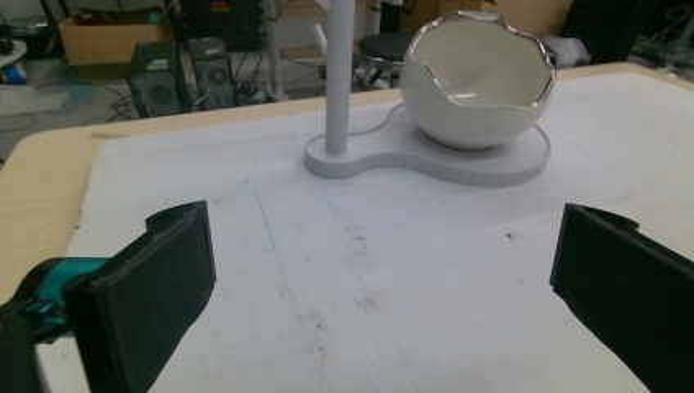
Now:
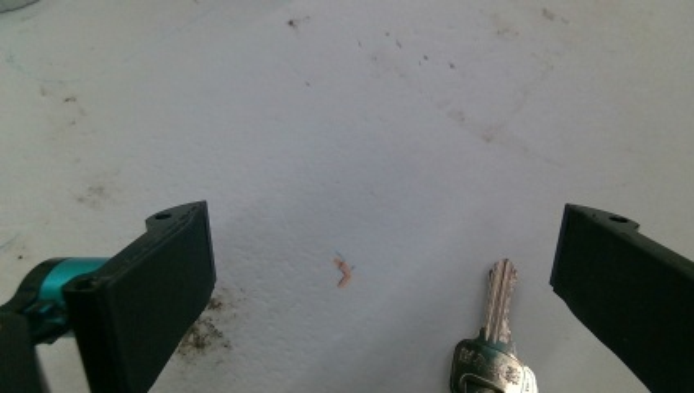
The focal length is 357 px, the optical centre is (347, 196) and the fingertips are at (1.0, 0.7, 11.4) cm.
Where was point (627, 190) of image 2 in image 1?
out of view
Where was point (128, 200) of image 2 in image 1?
[388, 316]
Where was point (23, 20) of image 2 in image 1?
[341, 185]
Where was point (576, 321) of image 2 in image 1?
out of view
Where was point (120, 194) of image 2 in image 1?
[383, 309]
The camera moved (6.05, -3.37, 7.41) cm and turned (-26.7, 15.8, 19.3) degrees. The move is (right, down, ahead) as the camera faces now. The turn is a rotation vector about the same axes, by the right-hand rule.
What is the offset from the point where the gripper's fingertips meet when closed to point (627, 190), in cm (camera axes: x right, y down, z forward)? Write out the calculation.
In image 1: out of view, so can't triangulate
Estimated depth ≈ 15.6 cm
Right of the camera ≈ 12.4 cm
Down from the camera ≈ -0.3 cm
Offset = (right, down, depth) - fingertips = (12.4, -0.3, 15.6) - (1.0, 0.7, 11.4) = (11.4, -1.0, 4.2) cm
Between the fingers? no
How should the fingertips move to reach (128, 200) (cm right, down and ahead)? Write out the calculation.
In image 1: (388, 316)
Lens distortion: small
Without the rotation = (388, 316) rotated by (26.7, -15.8, -19.3) degrees = (298, 144)
Disparity in x = 298 - 128 = 170 px
Pixels from centre = 298 - 347 = -49 px
Depth = (focal length * move right - pixels from centre * move ahead) / disparity = (357 * 6.05 - (-49) * 7.41) / 170 = (2159.85 - (-363.09)) / 170 = 2522.94 / 170 = 14.8 cm
Right of the camera = (x - centre x) * depth / focal length = (128 - 347) * 14.8 / 357 = -9.1 cm
Down from the camera = (y - centre y) * depth / focal length = (200 - 196) * 14.8 / 357 = 0.2 cm
Offset = (right, down, depth) - fingertips = (-9.1, 0.2, 14.8) - (1.0, 0.7, 11.4) = (-10.1, -0.5, 3.4) cm
Between the fingers? no
